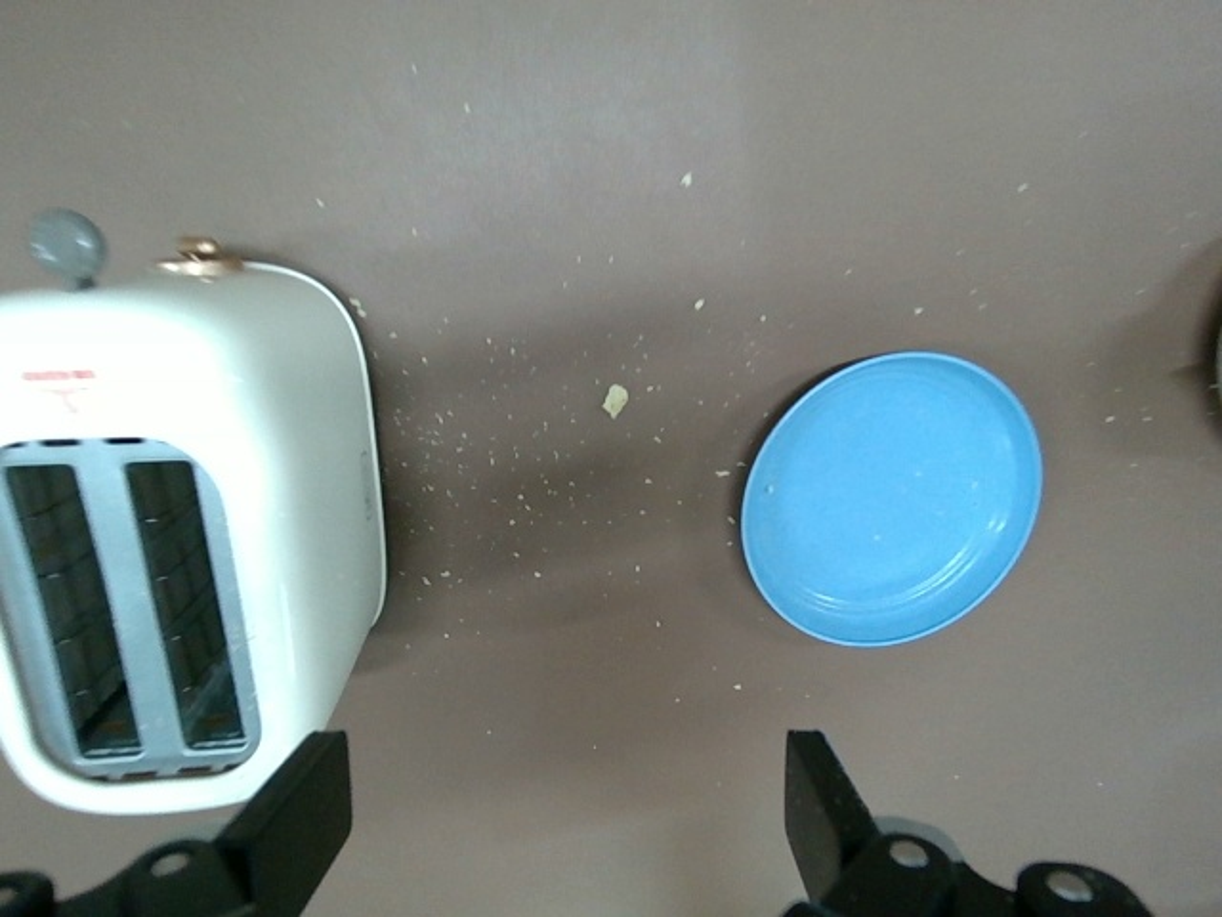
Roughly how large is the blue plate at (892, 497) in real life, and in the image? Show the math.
True size ≈ 19.6 cm
Opposite edges: (778, 612), (1004, 387)
Size in pixels = sqrt((1004 - 778)^2 + (612 - 387)^2) = 319 px
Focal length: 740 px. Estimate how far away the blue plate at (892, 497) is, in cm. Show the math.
Depth = focal length * true size / size in pixels = 740 * 19.6 / 319 = 45.5 cm
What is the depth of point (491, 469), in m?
0.451
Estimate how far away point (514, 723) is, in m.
0.508
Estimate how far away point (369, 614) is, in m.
0.418
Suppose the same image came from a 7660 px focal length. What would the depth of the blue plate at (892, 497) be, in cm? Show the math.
Depth = focal length * true size / size in pixels = 7660 * 19.6 / 319 = 470.6 cm
